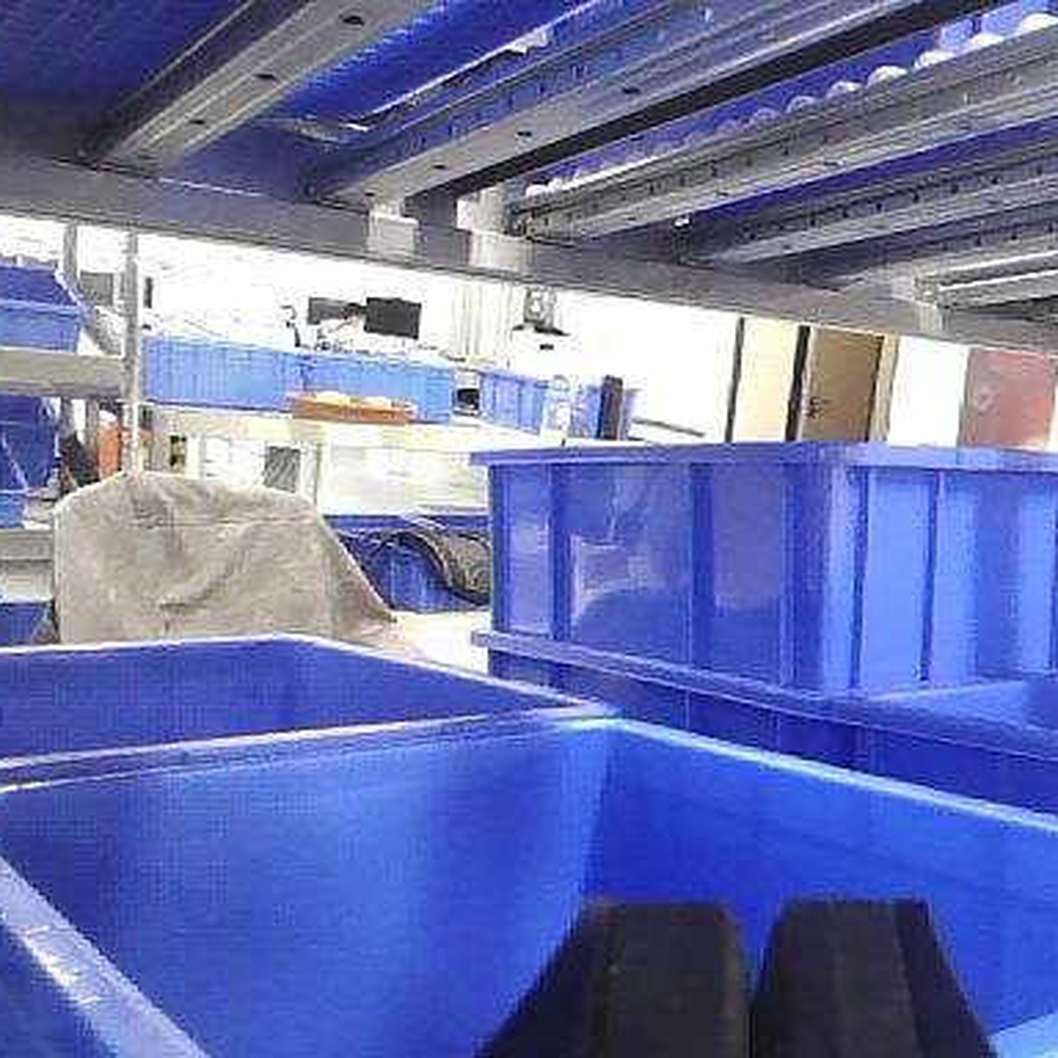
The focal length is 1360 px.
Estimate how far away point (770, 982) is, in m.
0.103
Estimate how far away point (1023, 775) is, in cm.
68.6
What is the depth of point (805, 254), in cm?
119.5
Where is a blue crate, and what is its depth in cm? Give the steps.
Location: (808, 566)
Edge pixels: (812, 444), (812, 690)
Size in the image = 690 - 444 = 246 px
Actual size ≈ 14.8 cm
Depth = focal length * actual size / size in the image = 1360 * 14.8 / 246 = 81.8 cm
